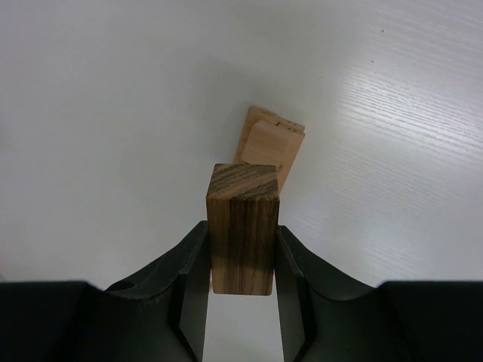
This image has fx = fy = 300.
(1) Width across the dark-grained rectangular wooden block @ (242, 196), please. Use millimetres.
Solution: Approx. 28mm
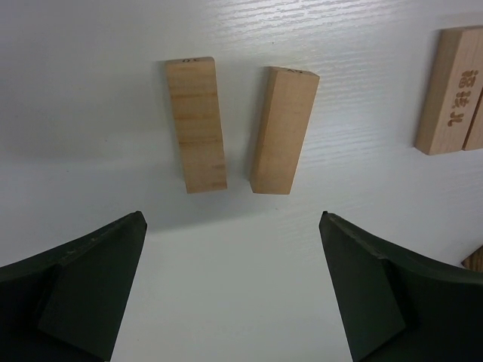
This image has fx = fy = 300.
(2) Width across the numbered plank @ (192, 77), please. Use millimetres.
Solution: Approx. 24mm
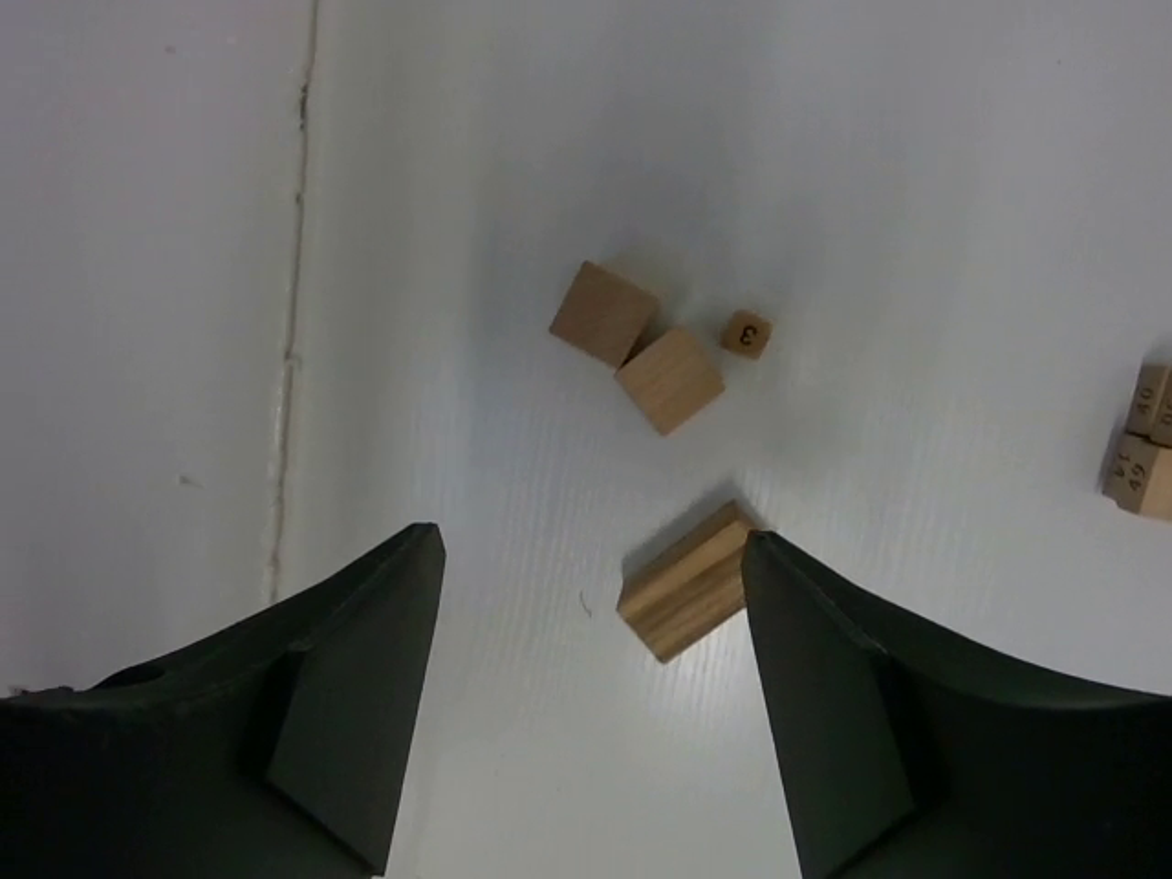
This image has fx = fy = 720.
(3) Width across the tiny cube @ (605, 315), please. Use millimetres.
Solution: Approx. 30mm
